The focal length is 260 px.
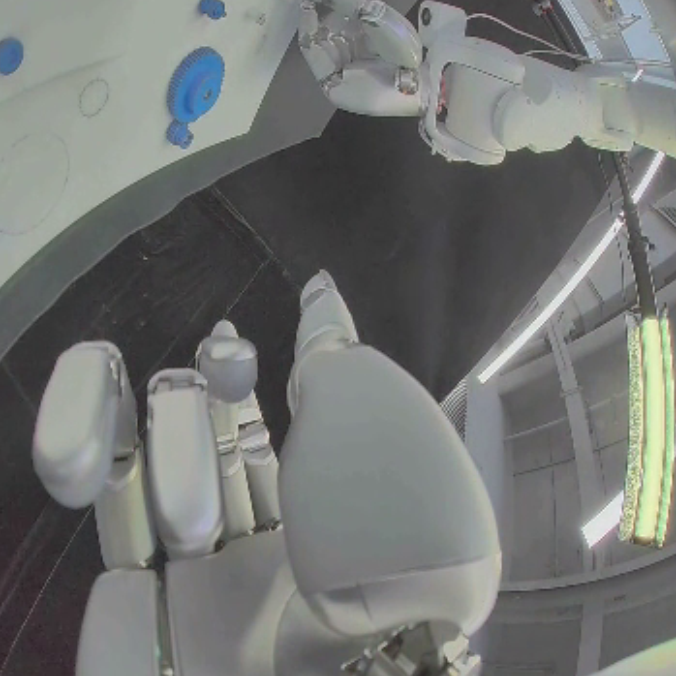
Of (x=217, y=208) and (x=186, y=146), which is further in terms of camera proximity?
(x=217, y=208)

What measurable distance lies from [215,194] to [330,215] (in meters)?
0.418

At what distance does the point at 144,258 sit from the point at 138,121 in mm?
675

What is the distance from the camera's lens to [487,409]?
87.05 inches

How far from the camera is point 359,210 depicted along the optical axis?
0.924m

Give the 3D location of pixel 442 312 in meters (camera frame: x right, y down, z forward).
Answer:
(0.457, -0.093, 1.106)

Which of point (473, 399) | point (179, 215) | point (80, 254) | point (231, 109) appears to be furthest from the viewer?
point (473, 399)

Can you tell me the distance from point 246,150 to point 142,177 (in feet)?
0.743

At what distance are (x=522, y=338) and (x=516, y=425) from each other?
0.909 m

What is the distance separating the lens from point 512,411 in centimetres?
253.0

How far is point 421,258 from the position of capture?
3.309 ft

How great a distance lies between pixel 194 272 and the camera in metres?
0.756

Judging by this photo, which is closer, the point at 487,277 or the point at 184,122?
the point at 184,122

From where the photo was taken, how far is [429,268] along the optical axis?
102.6cm

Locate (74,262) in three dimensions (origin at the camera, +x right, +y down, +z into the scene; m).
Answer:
(-0.259, -0.071, 0.174)

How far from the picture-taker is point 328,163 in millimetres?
852

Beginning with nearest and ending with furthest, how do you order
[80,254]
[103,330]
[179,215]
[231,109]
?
[80,254]
[231,109]
[103,330]
[179,215]

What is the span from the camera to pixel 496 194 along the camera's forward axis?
90.9cm

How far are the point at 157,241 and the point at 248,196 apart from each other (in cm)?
34.0

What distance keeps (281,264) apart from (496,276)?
90.9cm

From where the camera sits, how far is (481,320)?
112.6 cm

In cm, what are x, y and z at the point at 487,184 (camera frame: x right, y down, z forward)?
(59.2, -48.5, 89.6)

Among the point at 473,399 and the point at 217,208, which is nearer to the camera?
the point at 217,208
